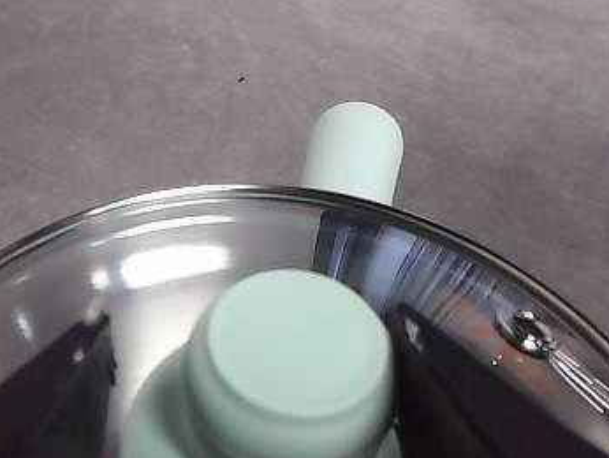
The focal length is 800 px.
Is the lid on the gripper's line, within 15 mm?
no
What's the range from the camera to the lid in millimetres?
The distance from the camera to the lid comes out to 176 mm.
